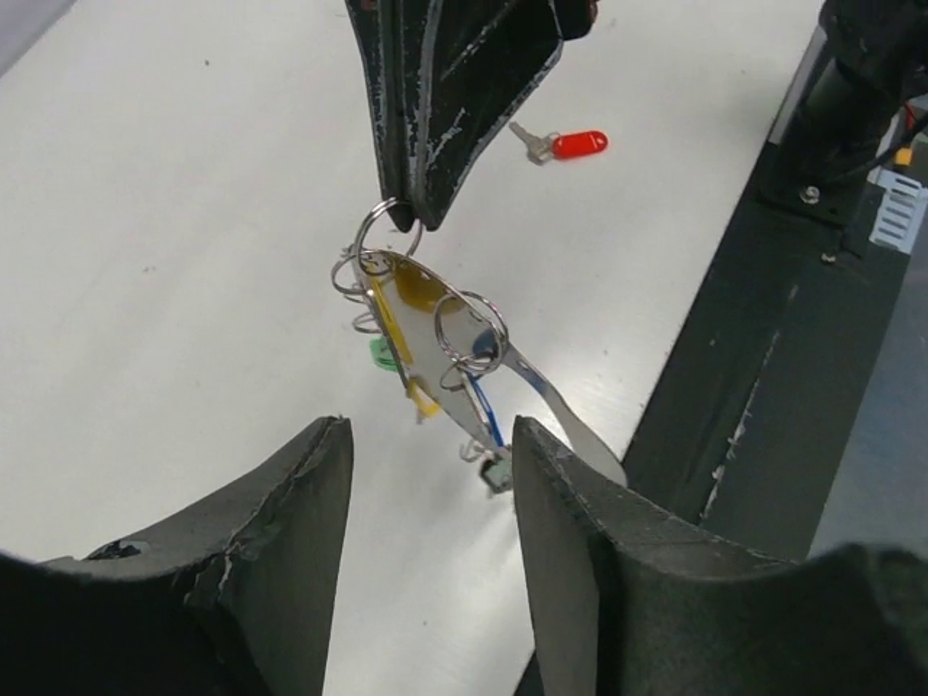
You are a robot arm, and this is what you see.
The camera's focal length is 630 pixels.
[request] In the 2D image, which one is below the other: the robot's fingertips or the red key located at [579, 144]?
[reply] the robot's fingertips
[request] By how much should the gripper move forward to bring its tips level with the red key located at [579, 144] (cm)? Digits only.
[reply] 38.9
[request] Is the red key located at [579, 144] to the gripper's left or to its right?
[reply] right
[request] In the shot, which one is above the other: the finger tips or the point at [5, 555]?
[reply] the finger tips
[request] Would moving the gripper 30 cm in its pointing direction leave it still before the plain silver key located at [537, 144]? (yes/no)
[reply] yes
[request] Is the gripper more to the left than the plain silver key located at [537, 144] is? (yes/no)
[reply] yes
